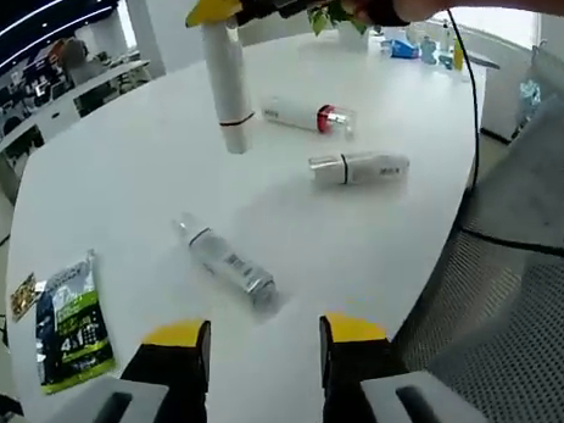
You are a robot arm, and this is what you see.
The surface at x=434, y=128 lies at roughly 0.376m from the camera.
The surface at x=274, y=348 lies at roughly 0.175m from the camera.
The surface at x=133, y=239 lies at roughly 0.266m from the camera.
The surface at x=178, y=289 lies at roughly 0.217m from the camera.
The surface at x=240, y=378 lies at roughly 0.159m from the camera.
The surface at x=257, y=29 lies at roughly 2.620m from the camera.
